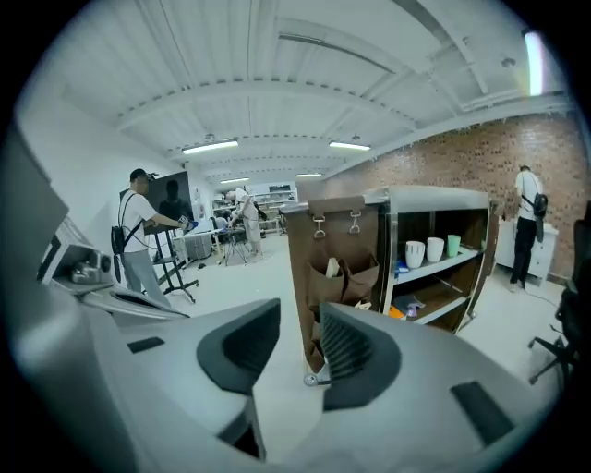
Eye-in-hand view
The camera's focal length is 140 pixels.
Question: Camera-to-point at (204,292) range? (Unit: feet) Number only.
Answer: 5.8

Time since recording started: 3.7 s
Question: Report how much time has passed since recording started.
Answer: 3.7 seconds have passed since recording started.

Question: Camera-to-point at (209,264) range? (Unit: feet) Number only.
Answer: 9.6

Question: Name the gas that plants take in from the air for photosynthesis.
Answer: Carbon dioxide

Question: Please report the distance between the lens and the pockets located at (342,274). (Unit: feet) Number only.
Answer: 1.2

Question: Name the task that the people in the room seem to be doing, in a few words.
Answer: Working at stands and tables

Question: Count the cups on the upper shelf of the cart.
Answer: There are three cups on the upper shelf.

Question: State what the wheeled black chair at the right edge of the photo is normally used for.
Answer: It is normally used for sitting on, such as while working at a desk.

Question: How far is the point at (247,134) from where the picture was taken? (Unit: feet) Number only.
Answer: 8.9

